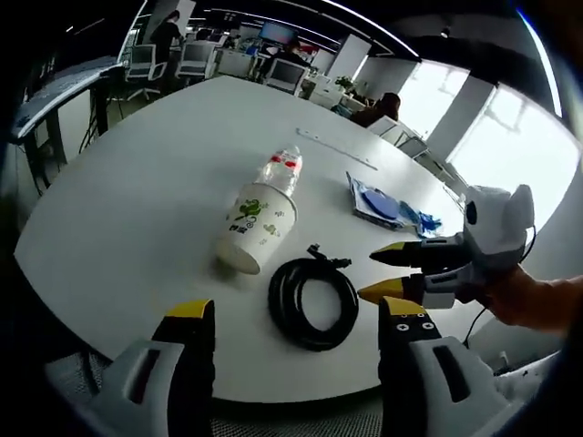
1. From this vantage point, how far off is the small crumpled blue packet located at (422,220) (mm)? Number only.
438
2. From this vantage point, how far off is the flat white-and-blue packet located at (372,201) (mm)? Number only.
397
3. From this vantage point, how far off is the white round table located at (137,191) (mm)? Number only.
192
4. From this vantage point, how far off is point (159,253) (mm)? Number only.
163
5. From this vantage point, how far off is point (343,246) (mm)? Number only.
284
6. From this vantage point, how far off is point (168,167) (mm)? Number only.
243
